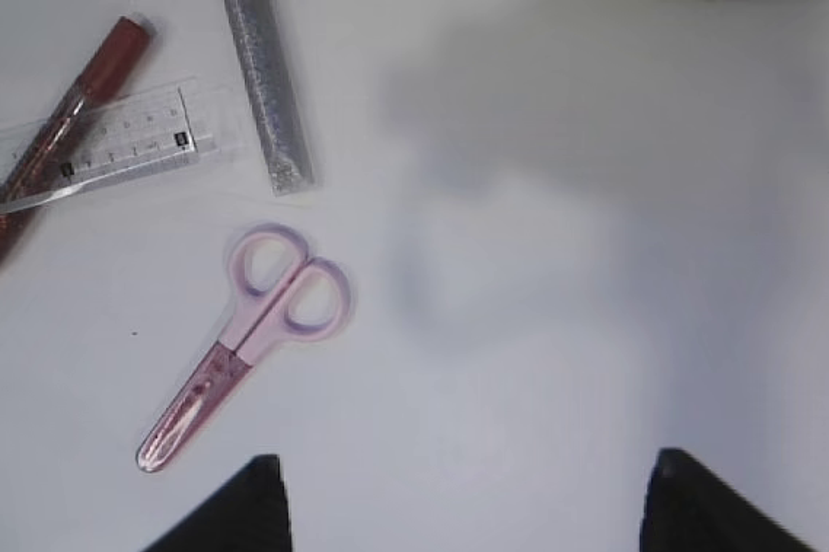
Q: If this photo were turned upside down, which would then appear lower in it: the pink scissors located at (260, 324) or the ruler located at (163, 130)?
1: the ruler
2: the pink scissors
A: 1: the ruler
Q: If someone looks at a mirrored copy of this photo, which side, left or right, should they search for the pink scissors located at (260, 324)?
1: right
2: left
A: 1: right
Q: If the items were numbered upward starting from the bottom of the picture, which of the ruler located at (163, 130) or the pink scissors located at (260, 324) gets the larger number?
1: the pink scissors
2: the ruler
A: 2: the ruler
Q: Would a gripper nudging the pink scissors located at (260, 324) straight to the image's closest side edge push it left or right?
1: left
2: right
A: 1: left
